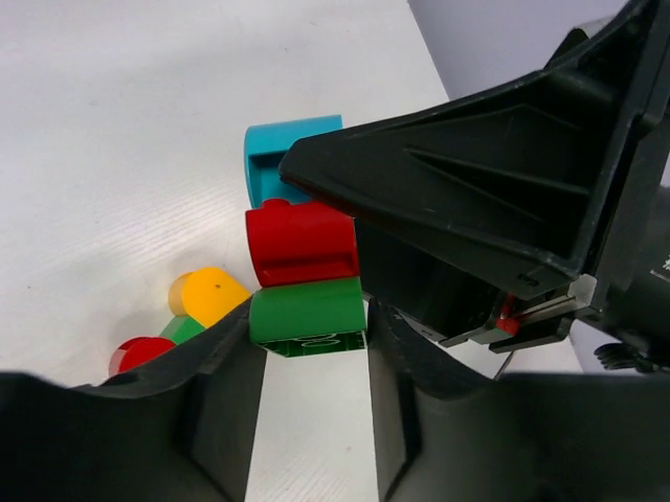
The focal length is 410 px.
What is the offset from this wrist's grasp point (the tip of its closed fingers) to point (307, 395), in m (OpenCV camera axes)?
(-0.014, 0.098, 0.191)

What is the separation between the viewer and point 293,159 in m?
0.11

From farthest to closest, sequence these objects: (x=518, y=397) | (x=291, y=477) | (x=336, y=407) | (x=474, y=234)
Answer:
(x=336, y=407), (x=291, y=477), (x=474, y=234), (x=518, y=397)

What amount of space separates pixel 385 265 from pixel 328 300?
72mm

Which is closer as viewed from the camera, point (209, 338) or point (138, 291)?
point (209, 338)

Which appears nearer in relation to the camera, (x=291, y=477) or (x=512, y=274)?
(x=512, y=274)

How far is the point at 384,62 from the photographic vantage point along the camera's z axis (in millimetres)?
465

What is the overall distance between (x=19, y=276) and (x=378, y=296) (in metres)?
0.21

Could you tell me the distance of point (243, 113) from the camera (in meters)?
0.34

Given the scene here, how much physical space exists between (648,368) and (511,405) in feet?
0.49

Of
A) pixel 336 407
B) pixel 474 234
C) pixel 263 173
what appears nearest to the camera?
pixel 474 234

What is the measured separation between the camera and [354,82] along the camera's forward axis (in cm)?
42.9

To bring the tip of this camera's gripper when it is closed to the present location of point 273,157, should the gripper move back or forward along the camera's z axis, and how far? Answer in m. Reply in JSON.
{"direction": "back", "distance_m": 0.027}

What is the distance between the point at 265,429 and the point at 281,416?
1.6cm

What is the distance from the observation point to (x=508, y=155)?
11.3 cm

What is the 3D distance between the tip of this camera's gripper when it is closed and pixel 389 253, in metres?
0.05

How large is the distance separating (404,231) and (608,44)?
82mm

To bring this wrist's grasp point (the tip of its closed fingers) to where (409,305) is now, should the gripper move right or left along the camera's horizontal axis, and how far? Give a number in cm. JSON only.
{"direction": "right", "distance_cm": 3.9}

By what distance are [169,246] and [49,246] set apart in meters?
0.07

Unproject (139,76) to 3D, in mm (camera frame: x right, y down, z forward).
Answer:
(-138, -131, 294)

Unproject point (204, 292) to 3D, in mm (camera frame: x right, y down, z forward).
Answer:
(-83, 23, 269)

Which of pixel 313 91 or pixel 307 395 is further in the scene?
pixel 313 91

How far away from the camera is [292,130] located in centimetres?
12.3

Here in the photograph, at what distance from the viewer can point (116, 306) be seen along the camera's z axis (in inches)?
10.37

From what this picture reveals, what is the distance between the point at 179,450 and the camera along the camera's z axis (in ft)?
0.20

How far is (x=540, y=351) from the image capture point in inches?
22.96

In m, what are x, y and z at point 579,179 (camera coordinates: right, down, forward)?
(0.066, -0.021, 0.108)
